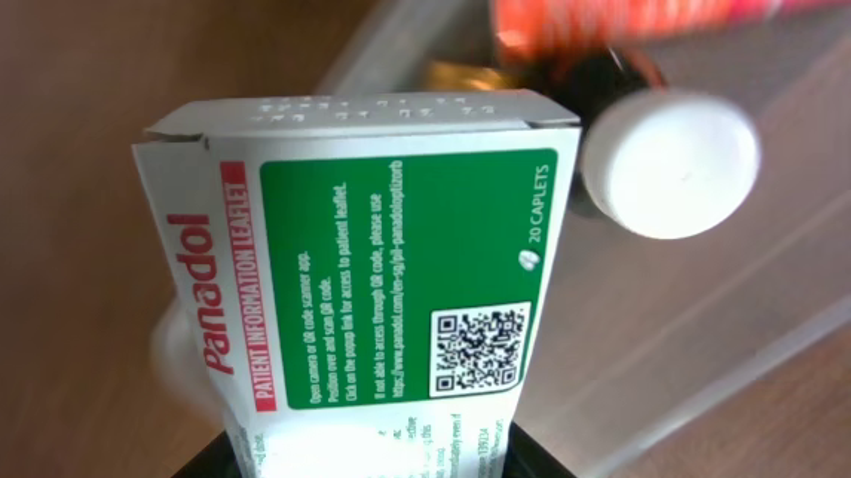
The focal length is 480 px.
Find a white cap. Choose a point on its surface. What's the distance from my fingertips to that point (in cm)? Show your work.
Where the fingertips would meet: at (373, 439), depth ≈ 9.5 cm
White cap: at (670, 164), depth ≈ 9.4 cm
Forward = object depth − fingertip depth = 9.4 − 9.5 = -0.1 cm
Right of the fingertips ≈ 5.8 cm
Down from the fingertips ≈ -5.4 cm
Distance = √(forward² + right² + down²) = √((-0.1)² + 5.8² + (-5.4)²) = 7.9 cm
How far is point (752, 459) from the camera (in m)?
0.25
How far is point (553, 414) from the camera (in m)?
0.26
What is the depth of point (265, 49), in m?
0.21
